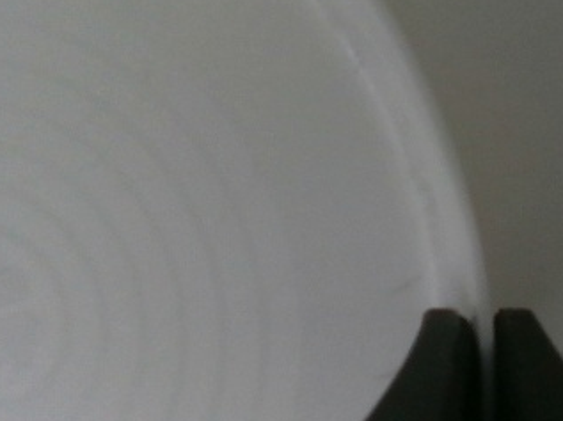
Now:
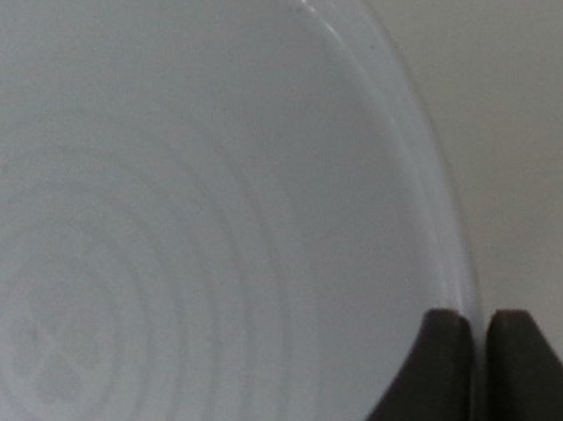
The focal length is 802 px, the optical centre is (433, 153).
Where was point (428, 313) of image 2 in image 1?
on the gripper
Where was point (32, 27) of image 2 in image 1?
out of view
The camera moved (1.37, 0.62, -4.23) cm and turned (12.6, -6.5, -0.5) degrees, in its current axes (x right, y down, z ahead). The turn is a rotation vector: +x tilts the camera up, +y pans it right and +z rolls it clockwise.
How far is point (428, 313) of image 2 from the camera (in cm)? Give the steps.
Same point in image 1: it moves with the camera, so can't triangulate
Depth by eye ~ 11.6 cm
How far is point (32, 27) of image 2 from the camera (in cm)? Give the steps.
Same point in image 1: out of view, so can't triangulate
Depth by eye ~ 20.7 cm
